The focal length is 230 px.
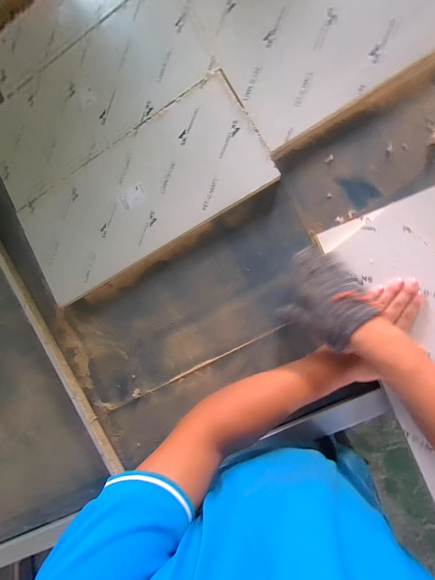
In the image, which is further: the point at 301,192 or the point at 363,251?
the point at 301,192

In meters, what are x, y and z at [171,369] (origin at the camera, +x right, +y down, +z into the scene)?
(-0.099, 0.169, 0.484)

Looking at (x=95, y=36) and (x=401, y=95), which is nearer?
(x=401, y=95)

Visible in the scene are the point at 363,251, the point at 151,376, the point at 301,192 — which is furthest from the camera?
the point at 151,376

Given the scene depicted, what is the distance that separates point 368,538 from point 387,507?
154.6cm

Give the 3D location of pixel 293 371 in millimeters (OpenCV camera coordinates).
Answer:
(120, 130, 362)

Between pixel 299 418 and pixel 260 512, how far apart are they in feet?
0.76

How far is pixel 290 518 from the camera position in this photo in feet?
0.71

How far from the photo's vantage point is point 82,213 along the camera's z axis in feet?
1.62

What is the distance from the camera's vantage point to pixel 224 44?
0.45 meters

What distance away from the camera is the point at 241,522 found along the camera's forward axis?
0.21 m

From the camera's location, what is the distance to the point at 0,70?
56.0 centimetres

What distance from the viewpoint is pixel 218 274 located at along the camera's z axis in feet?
1.51

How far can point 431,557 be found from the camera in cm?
106.3

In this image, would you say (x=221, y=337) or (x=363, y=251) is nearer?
(x=363, y=251)

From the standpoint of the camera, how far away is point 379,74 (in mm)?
404

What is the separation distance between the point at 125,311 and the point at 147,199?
241 mm

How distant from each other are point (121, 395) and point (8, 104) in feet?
2.37

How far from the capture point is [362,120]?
0.42 m

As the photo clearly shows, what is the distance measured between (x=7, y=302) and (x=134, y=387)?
0.49 metres

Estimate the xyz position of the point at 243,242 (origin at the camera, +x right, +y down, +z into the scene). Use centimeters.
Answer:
(5.2, -9.4, 45.4)

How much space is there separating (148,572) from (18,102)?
2.767 ft

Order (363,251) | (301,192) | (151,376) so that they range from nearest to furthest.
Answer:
(363,251), (301,192), (151,376)
